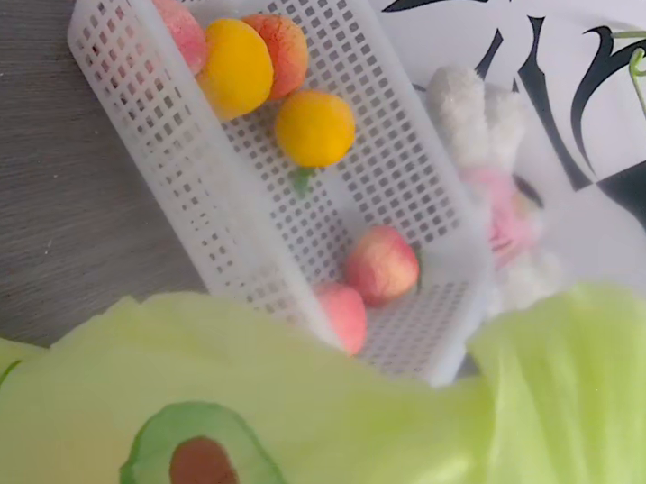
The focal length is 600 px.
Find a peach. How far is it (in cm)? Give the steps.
Position in the image: (382, 267)
Endpoints: (358, 241), (404, 293)
Apparent span = sqrt((404 - 358)**2 + (293 - 241)**2) = 69 px
True span ~ 5.5 cm
Depth = focal length * true span / apparent span = 600 * 5.5 / 69 = 47.8 cm
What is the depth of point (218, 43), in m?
0.418
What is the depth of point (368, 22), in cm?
52.9
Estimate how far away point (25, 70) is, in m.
0.362
